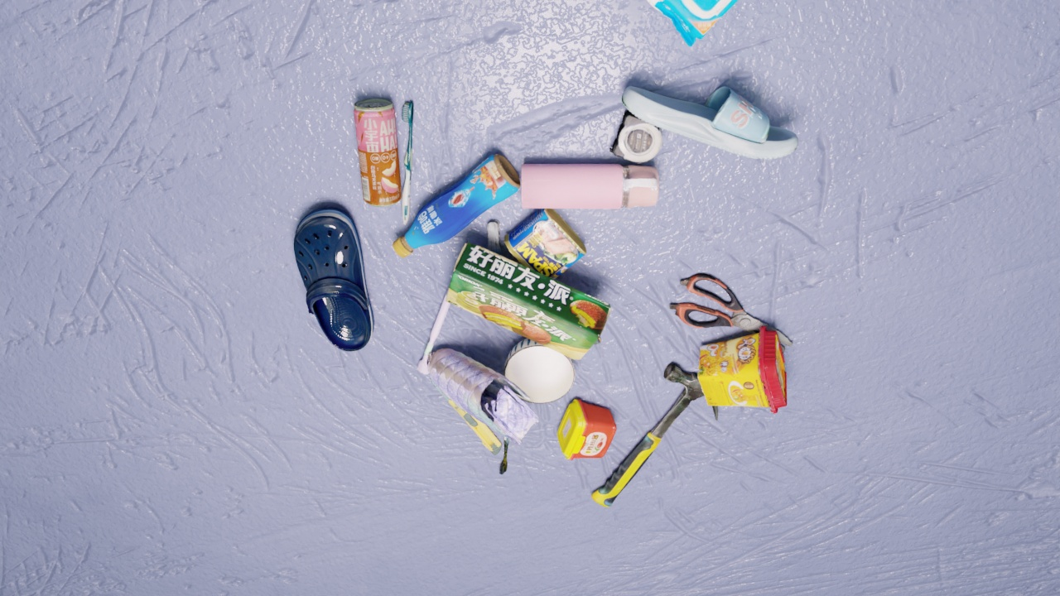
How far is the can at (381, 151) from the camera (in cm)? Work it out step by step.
Edges: (372, 97), (383, 206)
Physical span across the view: about 15.8 cm
Apparent span = sqrt((383 - 372)^2 + (206 - 97)^2) = 110 px
Focal length: about 760 px
Distance = focal length * physical span / apparent span = 760 * 15.8 / 110 = 109.2 cm
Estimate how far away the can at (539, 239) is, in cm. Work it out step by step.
Edges: (523, 220), (566, 270)
Physical span across the view: about 10.1 cm
Apparent span = sqrt((566 - 523)^2 + (270 - 220)^2) = 66 px
Distance = focal length * physical span / apparent span = 760 * 10.1 / 66 = 116.3 cm
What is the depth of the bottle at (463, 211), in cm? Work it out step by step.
Edges: (398, 255), (513, 166)
Physical span across the view: about 21.8 cm
Apparent span = sqrt((513 - 398)^2 + (255 - 166)^2) = 145 px
Distance = focal length * physical span / apparent span = 760 * 21.8 / 145 = 114.3 cm
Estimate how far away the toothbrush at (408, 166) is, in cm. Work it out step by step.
Edges: (408, 100), (408, 221)
Physical span across the view: about 18.0 cm
Apparent span = 221 - 100 = 121 px
Distance = focal length * physical span / apparent span = 760 * 18.0 / 121 = 113.1 cm
